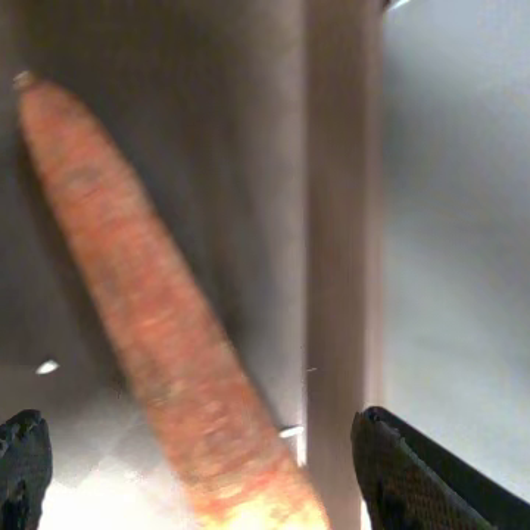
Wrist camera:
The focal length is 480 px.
The carrot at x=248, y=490 is the target. How far do I shift sideways and vertically to align in centimetres?

1.1 centimeters right; 1.5 centimeters down

